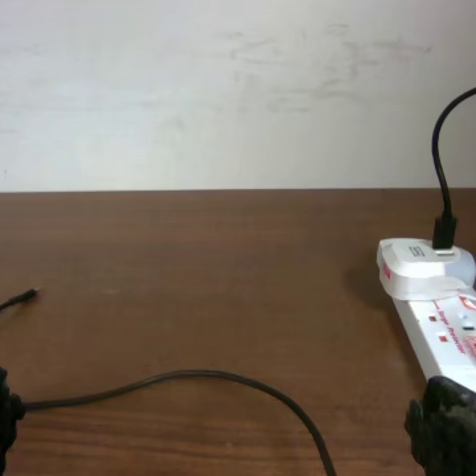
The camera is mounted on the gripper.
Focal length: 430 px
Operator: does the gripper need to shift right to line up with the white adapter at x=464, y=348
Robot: Yes.
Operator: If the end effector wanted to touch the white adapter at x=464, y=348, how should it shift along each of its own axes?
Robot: Right 6.8 inches, then down 5.0 inches, then forward 6.7 inches.
